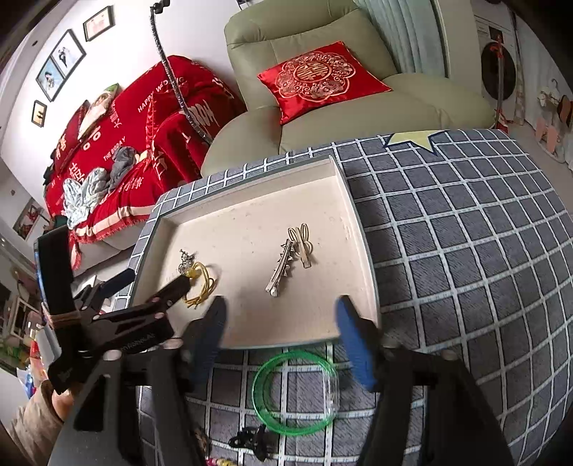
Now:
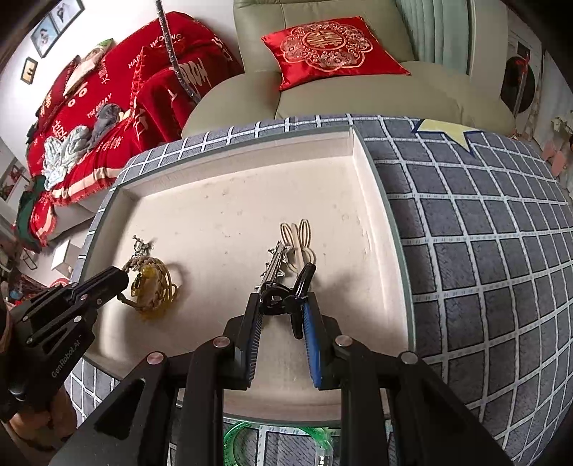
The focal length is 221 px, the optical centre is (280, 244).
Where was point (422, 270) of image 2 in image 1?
[388, 244]
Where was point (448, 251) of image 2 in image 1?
[410, 229]
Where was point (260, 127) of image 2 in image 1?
[267, 163]
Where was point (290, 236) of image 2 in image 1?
[295, 235]
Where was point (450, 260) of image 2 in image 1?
[412, 235]
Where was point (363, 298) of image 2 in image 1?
[347, 267]
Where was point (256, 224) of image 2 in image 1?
[271, 231]
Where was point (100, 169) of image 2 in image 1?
[124, 207]
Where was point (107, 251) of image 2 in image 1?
[155, 267]
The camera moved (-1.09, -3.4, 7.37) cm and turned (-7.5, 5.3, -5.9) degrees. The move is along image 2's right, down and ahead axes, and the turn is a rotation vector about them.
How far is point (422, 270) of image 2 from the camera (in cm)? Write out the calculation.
Match in image 1: (388, 244)
Lens distortion: too large to triangulate
Depth ≈ 13.1 cm
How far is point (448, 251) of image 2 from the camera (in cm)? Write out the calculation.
Match in image 1: (410, 229)
Lens distortion: too large to triangulate
Depth ≈ 13.0 cm
